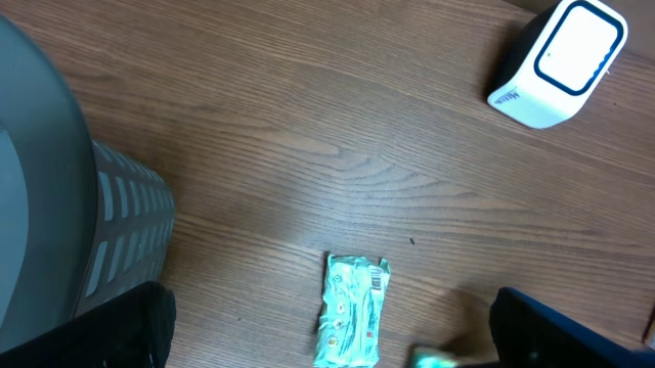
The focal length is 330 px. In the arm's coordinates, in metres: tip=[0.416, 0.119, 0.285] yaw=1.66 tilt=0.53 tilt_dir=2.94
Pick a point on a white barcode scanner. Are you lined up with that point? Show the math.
White barcode scanner: at (569, 44)
Where the gripper would land: (285, 226)
Offset right in the picture ≈ 0.299 m
Offset up in the picture ≈ 0.202 m
Picture right, in the arm's axes = (cos(yaw), sin(yaw)) = (cos(1.66), sin(1.66)) = (-0.089, 0.996)
Picture up, in the arm's axes = (-sin(yaw), cos(yaw)) = (-0.996, -0.089)
Move = offset right × picture right + offset up × picture up = 0.299 × (-0.089, 0.996) + 0.202 × (-0.996, -0.089) = (-0.228, 0.280) m
Target = tip + move = (0.416, 0.119) + (-0.228, 0.280) = (0.188, 0.399) m
Distance to move = √((-0.228)² + 0.280²) = 0.361 m
Lined up (within 0.02 m)? 0.361 ≥ 0.02, so no
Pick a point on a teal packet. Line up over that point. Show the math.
Teal packet: at (355, 277)
Where the gripper would land: (285, 226)
Offset right in the picture ≈ 0.078 m
Offset up in the picture ≈ -0.055 m
Picture right, in the arm's axes = (cos(yaw), sin(yaw)) = (cos(1.66), sin(1.66)) = (-0.089, 0.996)
Picture up, in the arm's axes = (-sin(yaw), cos(yaw)) = (-0.996, -0.089)
Move = offset right × picture right + offset up × picture up = 0.078 × (-0.089, 0.996) + (-0.055) × (-0.996, -0.089) = (0.048, 0.083) m
Target = tip + move = (0.416, 0.119) + (0.048, 0.083) = (0.464, 0.202) m
Distance to move = √(0.048² + 0.083²) = 0.096 m
Lined up before the move (within 0.02 m)? 0.096 ≥ 0.02, so no
